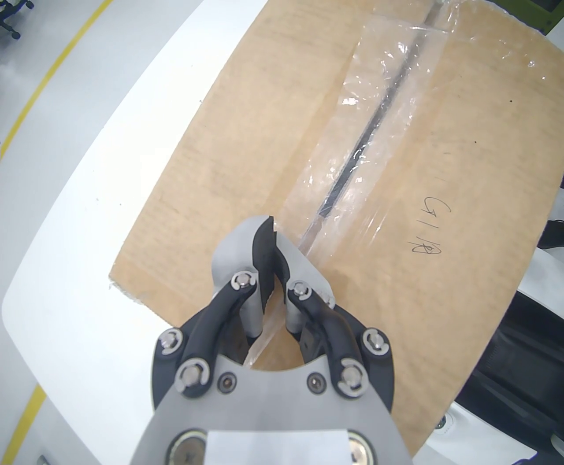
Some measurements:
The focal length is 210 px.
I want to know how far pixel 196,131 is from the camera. 6.2 inches
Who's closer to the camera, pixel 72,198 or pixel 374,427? pixel 374,427
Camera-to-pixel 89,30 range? 52.5 inches
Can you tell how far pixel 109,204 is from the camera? 14.4 inches
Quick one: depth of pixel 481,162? 4.7 inches
